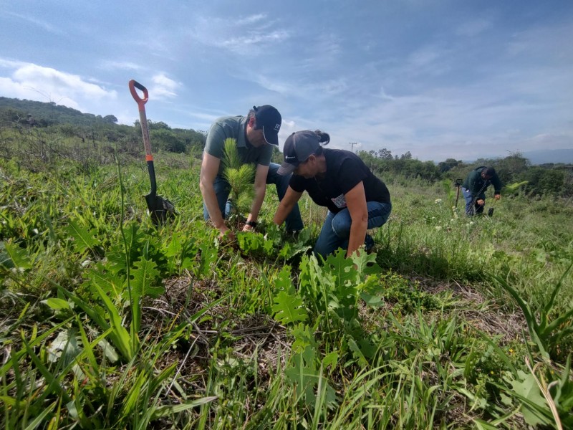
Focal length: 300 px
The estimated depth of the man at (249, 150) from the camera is 1.925 m.
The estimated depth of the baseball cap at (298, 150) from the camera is 1.544 m.
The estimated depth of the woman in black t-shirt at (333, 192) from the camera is 1.777 m.
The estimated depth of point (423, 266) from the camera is 1.609 m.
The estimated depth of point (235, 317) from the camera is 1.056 m.
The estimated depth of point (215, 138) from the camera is 1.734 m.
